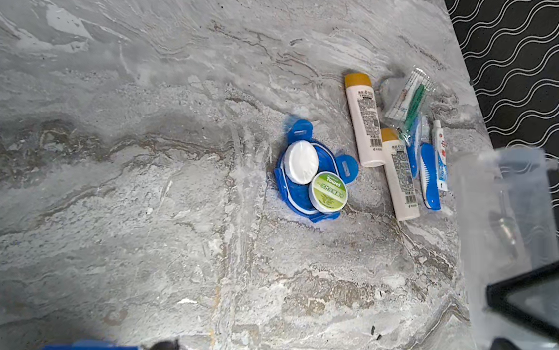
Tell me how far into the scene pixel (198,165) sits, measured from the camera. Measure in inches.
I'd say 13.1 inches.
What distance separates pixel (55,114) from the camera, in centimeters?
The depth is 29.5 centimeters.
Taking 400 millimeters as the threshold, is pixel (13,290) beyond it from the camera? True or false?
false
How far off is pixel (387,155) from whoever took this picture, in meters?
0.426 meters or so.
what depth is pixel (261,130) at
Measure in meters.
It's about 0.374 meters away.
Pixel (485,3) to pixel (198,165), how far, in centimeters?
My estimate is 66.3 centimeters.
